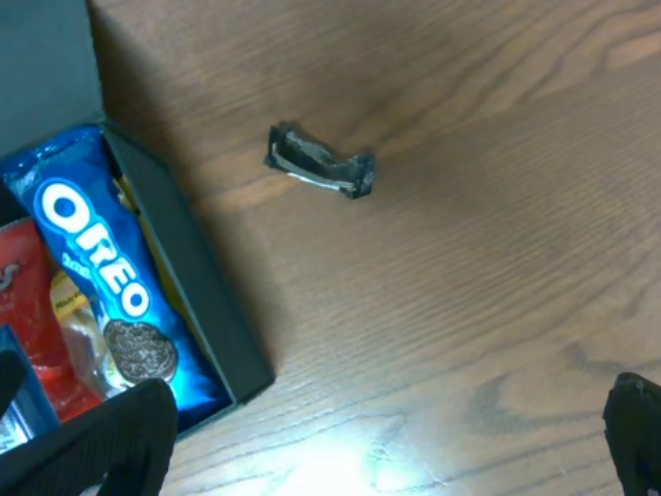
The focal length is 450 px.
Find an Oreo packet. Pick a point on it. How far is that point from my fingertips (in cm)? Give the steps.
Where the fingertips would meet: pixel (385, 410), depth ≈ 9.5 cm
Oreo packet: pixel (55, 177), depth ≈ 23.8 cm
Ahead = object depth - fingertip depth = 23.8 - 9.5 = 14.3 cm
Right of the fingertips ≈ -17.8 cm
Down from the fingertips ≈ -7.2 cm
Straight-line distance = √(ahead² + right² + down²) = √(14.3² + (-17.8)² + (-7.2)²) = 23.9 cm
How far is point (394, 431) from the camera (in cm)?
31.0
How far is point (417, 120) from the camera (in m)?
0.346
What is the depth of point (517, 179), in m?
0.341
